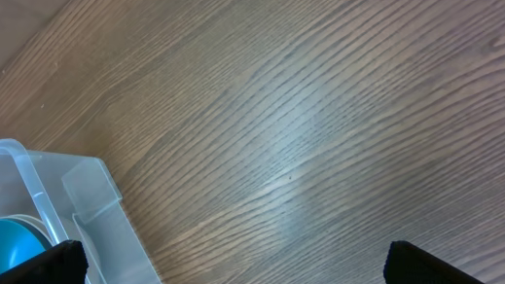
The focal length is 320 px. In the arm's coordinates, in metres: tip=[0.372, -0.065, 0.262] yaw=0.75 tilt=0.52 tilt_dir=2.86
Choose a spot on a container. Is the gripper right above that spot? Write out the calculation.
Container: pixel (33, 172)
Going straight down, the gripper lands at: (299, 178)
Gap right in the picture ≈ -0.244 m
Gap up in the picture ≈ 0.008 m
Picture right, in the arm's axes = (cos(yaw), sin(yaw)) = (cos(0.75), sin(0.75)) = (0.732, 0.682)
Picture up, in the arm's axes = (-sin(yaw), cos(yaw)) = (-0.682, 0.732)
Move = gap right · picture right + gap up · picture up = -0.244 · (0.732, 0.682) + 0.008 · (-0.682, 0.732) = (-0.184, -0.161) m
Target = tip + move = (0.372, -0.065) + (-0.184, -0.161) = (0.188, -0.226) m
Length of the move = √((-0.184)² + (-0.161)²) = 0.244 m
Lined up (within 0.02 m)? 0.244 ≥ 0.02, so no
